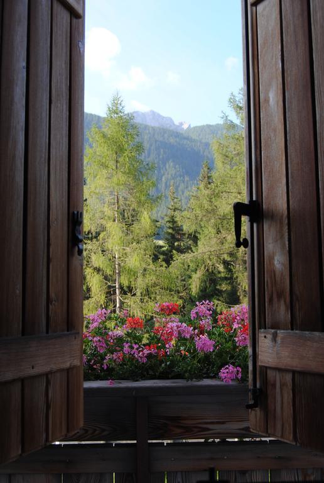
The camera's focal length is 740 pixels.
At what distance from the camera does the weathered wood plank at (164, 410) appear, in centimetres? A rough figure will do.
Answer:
349 centimetres.
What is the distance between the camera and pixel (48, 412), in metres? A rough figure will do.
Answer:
3.15 metres.
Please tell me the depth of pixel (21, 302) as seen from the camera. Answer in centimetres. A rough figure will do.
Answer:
311 centimetres.
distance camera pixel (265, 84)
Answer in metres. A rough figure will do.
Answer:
3.20 metres.
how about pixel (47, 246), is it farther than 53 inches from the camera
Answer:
Yes.
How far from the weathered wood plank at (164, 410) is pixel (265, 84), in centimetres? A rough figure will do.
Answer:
156 centimetres.
